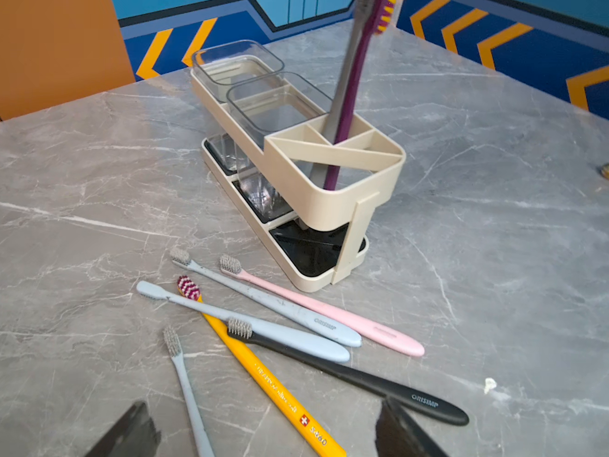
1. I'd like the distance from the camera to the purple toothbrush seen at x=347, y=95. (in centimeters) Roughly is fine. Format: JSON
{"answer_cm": 24}
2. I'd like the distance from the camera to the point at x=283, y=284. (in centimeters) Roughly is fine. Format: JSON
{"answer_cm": 29}
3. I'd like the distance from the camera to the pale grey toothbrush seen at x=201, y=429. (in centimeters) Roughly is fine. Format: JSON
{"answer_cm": 20}
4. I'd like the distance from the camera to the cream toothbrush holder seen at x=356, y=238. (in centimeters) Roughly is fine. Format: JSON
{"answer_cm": 25}
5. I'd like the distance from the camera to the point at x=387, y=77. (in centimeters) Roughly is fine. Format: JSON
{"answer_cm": 56}
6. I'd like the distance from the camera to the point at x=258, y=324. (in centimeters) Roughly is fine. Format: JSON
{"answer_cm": 25}
